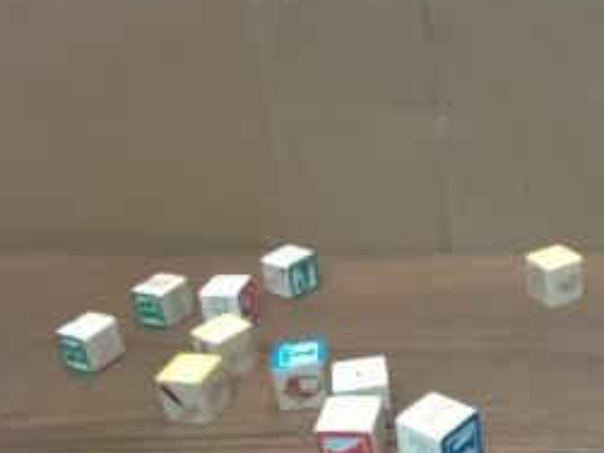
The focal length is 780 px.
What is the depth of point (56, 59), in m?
0.704
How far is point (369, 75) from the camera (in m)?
0.611
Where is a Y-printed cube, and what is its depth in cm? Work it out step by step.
Location: (439, 420)
Endpoints: (398, 438), (480, 438)
Size in the image = 480 - 398 = 82 px
Physical size ≈ 4.1 cm
Depth = focal length * physical size / size in the image = 780 * 4.1 / 82 = 39.0 cm
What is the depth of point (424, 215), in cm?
65.0
